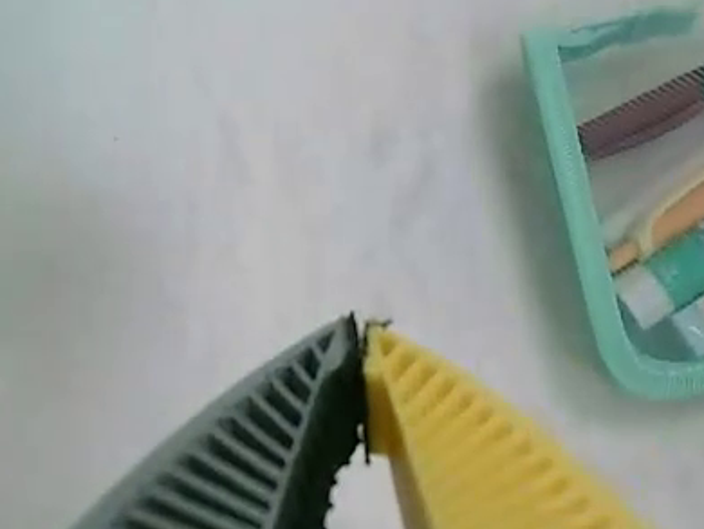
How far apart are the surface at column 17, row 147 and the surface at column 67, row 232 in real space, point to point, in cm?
Roughly 4.4 cm
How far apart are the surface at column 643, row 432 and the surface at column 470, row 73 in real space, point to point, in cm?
Roughly 14.9 cm
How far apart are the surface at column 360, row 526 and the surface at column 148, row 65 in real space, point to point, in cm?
Roughly 20.1 cm
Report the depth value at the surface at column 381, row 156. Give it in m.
Roughly 0.318 m
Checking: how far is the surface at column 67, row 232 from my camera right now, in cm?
Roughly 34.0 cm
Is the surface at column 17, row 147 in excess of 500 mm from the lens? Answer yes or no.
No
